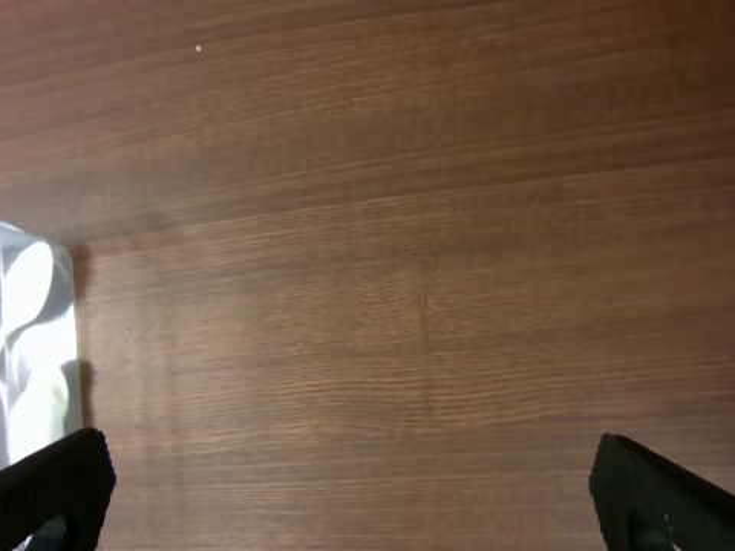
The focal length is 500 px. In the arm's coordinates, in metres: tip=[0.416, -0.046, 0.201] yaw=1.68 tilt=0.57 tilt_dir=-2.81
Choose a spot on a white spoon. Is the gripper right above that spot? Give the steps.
White spoon: at (26, 282)
Spot straight below the gripper: (399, 374)
Gap right in the picture ≈ -0.252 m
Gap up in the picture ≈ 0.058 m
Picture right, in the arm's axes = (cos(yaw), sin(yaw)) = (cos(1.68), sin(1.68)) = (-0.109, 0.994)
Picture up, in the arm's axes = (-sin(yaw), cos(yaw)) = (-0.994, -0.109)
Move = gap right × picture right + gap up × picture up = -0.252 × (-0.109, 0.994) + 0.058 × (-0.994, -0.109) = (-0.030, -0.257) m
Goal = tip + move = (0.416, -0.046) + (-0.030, -0.257) = (0.386, -0.303) m
Distance to move = √((-0.030)² + (-0.257)²) = 0.259 m
Lined up (within 0.02 m)? 0.259 ≥ 0.02, so no
